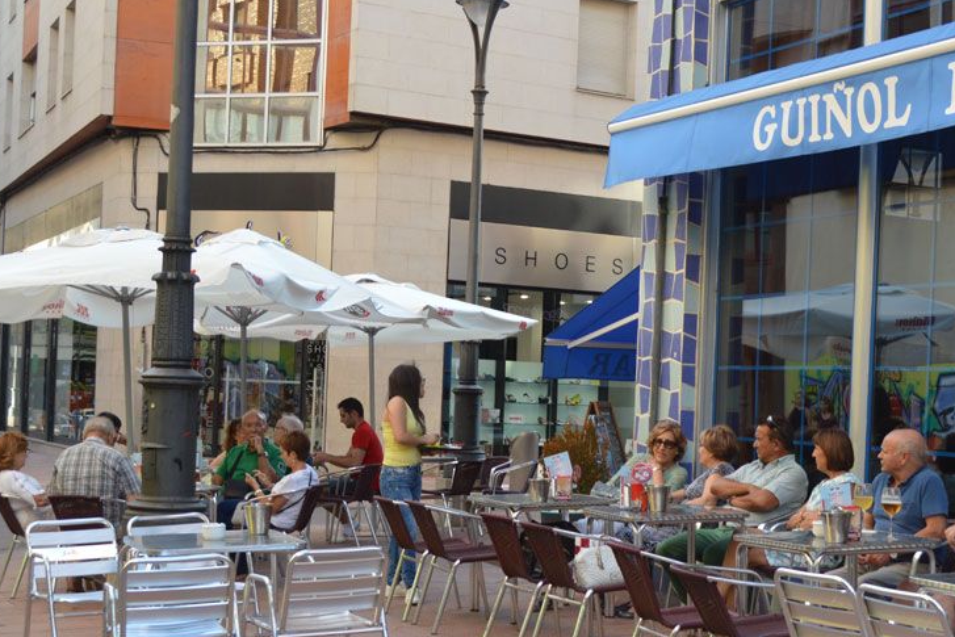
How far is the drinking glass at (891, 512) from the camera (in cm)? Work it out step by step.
Edge pixels: (883, 490), (895, 534)
Physical size ≈ 24.5 cm
Size in the image = √((895 - 883)² + (534 - 490)²) = 46 px
Focal length ≈ 1520 px
Depth = focal length × physical size / size in the image = 1520 × 24.5 / 46 = 809.6 cm
